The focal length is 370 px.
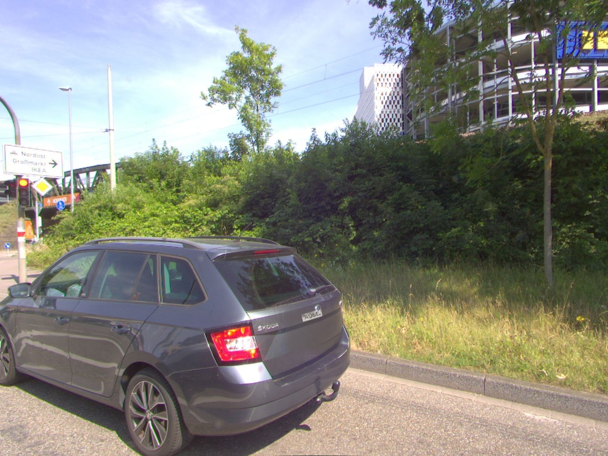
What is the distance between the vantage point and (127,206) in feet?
56.1

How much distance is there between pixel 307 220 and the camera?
11.4 metres

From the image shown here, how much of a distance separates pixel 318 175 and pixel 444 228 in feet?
12.7

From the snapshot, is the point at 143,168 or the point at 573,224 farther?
the point at 143,168

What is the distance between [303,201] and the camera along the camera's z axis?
39.6 feet

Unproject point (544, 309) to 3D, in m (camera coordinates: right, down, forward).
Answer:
(3.91, 1.26, 5.92)

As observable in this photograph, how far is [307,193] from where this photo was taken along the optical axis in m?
11.9

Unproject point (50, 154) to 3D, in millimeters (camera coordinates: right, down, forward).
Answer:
(-8062, -2251, 12186)

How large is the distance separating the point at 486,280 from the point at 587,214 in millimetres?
3787

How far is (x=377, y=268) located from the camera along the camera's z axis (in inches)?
372

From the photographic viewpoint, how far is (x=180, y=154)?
77.1ft

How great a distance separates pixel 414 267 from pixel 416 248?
0.47 metres

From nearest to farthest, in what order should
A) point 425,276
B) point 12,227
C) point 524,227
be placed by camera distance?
point 425,276
point 524,227
point 12,227

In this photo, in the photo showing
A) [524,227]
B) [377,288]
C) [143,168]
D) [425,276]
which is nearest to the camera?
[377,288]

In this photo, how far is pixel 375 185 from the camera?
12373 mm

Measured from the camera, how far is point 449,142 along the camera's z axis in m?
7.03

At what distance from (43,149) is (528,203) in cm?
1497

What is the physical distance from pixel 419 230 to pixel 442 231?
1.98ft

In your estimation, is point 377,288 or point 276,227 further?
point 276,227

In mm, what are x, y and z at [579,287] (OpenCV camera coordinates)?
(5333, 1099, 7038)

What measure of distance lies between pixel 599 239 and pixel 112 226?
1718cm

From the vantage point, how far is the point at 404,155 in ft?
39.4

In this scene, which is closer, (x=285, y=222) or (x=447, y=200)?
(x=447, y=200)
